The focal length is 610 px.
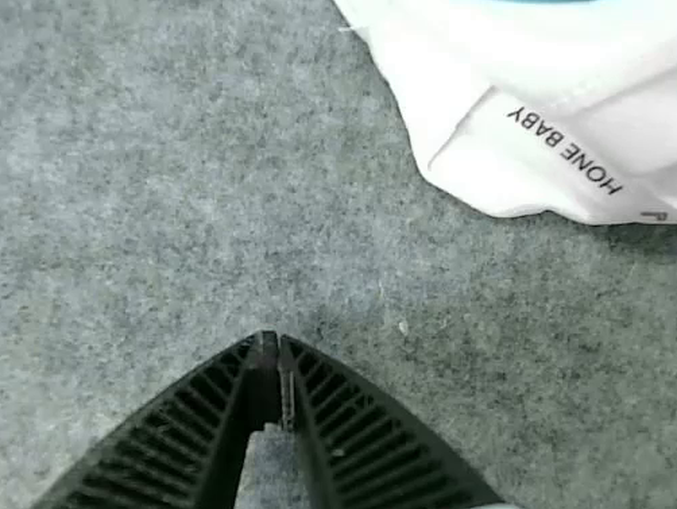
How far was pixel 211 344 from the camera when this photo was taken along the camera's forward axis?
0.518ft

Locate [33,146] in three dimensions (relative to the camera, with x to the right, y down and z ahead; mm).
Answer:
(-84, -30, 166)

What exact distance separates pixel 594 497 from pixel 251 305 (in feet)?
0.301

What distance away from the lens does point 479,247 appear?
157 mm

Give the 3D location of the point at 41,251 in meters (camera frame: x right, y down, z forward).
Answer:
(-0.081, -0.001, 0.163)

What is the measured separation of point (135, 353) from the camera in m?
0.159

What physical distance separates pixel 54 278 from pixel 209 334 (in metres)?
0.045

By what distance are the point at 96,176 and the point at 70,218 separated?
0.013 meters

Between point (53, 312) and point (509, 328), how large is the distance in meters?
0.118

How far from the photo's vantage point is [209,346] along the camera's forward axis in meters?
0.158

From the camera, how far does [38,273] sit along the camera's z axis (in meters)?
0.162

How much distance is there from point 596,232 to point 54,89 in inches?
5.84

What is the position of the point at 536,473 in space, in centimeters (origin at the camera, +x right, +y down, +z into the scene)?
(4.5, 5.0, 14.6)

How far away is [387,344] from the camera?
0.508 ft

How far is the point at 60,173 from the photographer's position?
16.5 cm

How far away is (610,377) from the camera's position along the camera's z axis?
15.0cm

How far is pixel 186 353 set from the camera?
0.518 ft

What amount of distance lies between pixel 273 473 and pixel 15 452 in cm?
6.8
